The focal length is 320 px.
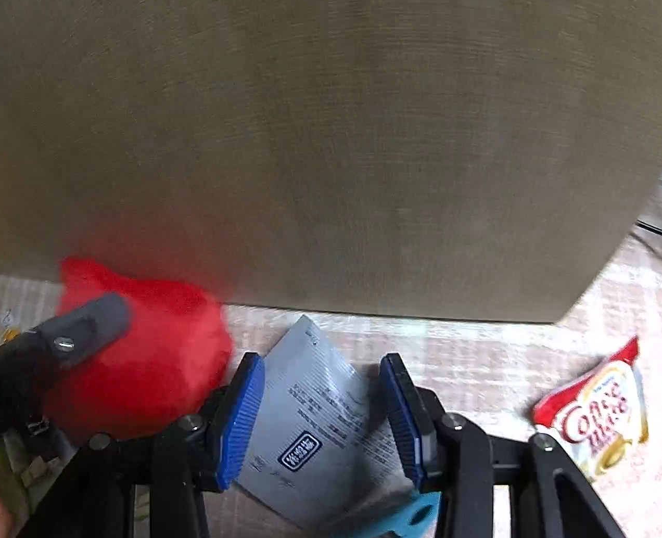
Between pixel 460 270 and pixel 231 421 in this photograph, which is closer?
pixel 231 421

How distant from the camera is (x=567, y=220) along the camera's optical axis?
0.077 m

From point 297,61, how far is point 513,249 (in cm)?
8.1

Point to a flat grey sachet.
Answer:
(315, 425)

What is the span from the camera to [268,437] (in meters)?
0.112

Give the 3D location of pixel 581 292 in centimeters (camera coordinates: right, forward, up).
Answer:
(10.0, 9.9, -0.8)

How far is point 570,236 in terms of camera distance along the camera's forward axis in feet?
0.267

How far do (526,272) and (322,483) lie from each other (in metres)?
0.108

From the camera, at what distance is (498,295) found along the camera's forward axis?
108mm

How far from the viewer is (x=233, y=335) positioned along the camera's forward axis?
14.1cm

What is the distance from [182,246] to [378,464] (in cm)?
11.1

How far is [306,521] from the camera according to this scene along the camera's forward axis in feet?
0.325

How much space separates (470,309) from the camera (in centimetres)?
11.8

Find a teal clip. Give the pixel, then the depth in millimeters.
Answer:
(393, 529), 87 millimeters

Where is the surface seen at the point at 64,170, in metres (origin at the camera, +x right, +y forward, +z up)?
(-0.098, 0.084, 0.038)

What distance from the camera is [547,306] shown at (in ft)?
0.357

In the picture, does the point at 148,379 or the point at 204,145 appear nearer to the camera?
the point at 204,145

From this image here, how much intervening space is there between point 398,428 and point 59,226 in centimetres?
16.7

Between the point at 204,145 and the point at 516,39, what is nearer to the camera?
the point at 516,39
